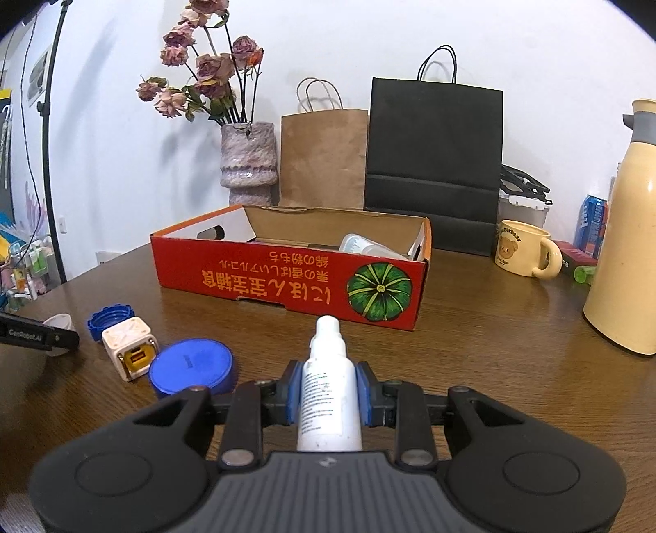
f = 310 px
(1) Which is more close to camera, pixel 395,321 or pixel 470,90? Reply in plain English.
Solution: Of pixel 395,321 and pixel 470,90, the shallower in depth is pixel 395,321.
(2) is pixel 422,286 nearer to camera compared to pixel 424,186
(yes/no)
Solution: yes
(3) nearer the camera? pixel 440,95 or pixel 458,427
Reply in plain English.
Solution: In the comparison between pixel 440,95 and pixel 458,427, the closer to the camera is pixel 458,427.
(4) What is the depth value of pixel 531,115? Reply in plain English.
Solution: From the lens, pixel 531,115 is about 47.3 cm away.
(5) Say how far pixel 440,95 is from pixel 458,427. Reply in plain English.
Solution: The direct distance between pixel 440,95 and pixel 458,427 works out to 57.8 cm.
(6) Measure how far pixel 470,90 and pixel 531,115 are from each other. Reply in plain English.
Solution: The distance of pixel 470,90 from pixel 531,115 is about 19.7 cm.
